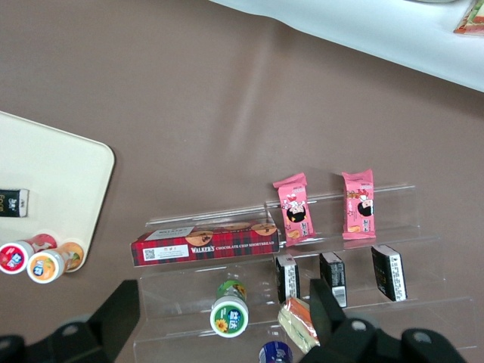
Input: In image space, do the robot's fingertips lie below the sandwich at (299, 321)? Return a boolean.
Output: False
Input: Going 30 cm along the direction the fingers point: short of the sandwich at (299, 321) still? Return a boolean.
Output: False
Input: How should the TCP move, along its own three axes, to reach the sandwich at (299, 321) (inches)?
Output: Right 3.3 in, down 6.7 in, forward 8.9 in
